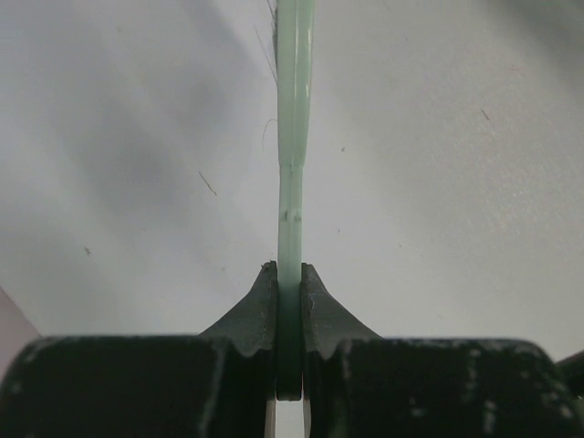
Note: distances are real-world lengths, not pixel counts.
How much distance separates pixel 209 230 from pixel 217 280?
0.160 feet

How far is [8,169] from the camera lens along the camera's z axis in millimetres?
324

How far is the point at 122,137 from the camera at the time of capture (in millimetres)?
311

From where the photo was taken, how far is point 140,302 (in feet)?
1.138

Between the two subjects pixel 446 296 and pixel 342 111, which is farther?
pixel 446 296

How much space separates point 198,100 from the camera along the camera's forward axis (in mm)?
299

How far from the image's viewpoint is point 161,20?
11.28 inches

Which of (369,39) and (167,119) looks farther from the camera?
(167,119)

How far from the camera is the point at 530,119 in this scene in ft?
0.931

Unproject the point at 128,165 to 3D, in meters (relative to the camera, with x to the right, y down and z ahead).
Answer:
(-0.149, -0.051, 0.316)

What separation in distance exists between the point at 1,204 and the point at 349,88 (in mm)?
336

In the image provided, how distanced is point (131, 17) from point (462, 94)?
0.900 ft

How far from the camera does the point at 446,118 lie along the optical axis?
0.946 ft

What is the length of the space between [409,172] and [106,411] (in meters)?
0.298

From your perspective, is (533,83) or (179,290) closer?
(533,83)

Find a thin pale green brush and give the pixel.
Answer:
(294, 137)

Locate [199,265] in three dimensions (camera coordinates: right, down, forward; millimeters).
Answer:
(-90, 40, 334)

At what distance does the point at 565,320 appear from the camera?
12.60 inches
